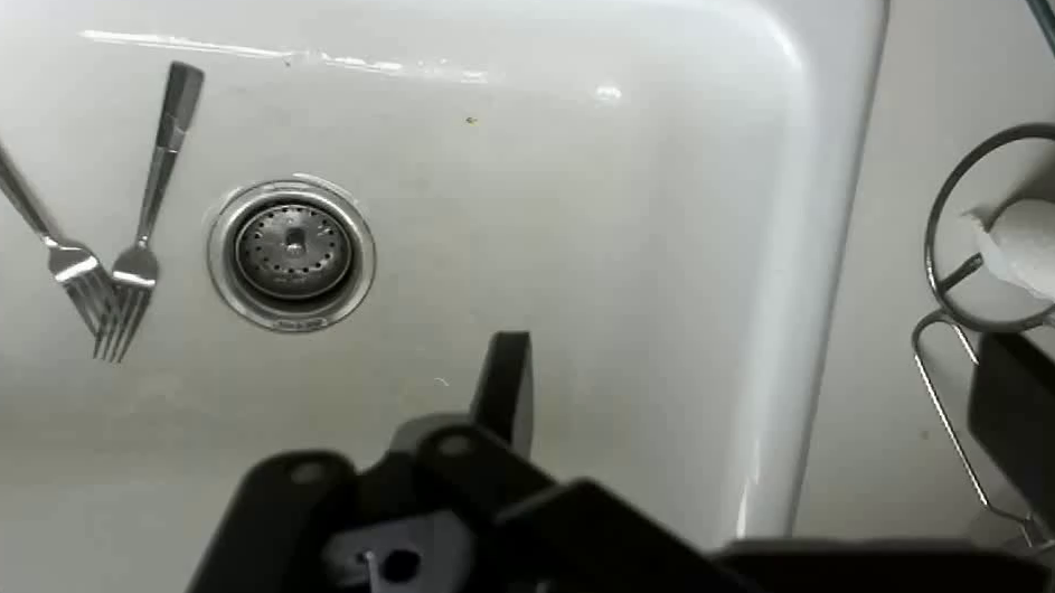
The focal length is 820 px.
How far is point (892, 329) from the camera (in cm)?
49.5
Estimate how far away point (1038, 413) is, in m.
0.137
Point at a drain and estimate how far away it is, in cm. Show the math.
Pixel: (289, 242)
Edges: (209, 271), (372, 240)
Span in pixels = sqrt((372 - 209)^2 + (271 - 240)^2) = 166 px
Physical span ≈ 11.4 cm
Distance = focal length * physical span / span in pixels = 820 * 11.4 / 166 = 56.3 cm
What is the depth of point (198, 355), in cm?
59.2
